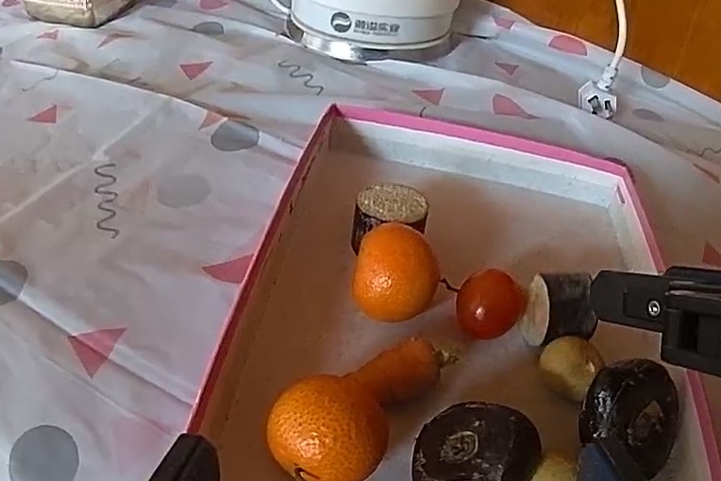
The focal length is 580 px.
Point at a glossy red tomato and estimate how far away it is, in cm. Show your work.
Pixel: (487, 306)
Edges: (462, 329), (512, 279)
Apparent size = sqrt((512 - 462)^2 + (329 - 279)^2) = 71 px
True size: about 3.0 cm
Distance from the camera = focal length * true size / apparent size = 580 * 3.0 / 71 = 24.5 cm
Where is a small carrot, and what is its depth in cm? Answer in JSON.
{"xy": [403, 370], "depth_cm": 21.3}
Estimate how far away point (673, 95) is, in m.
0.495
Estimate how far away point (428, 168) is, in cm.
34.6
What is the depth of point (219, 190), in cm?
30.8
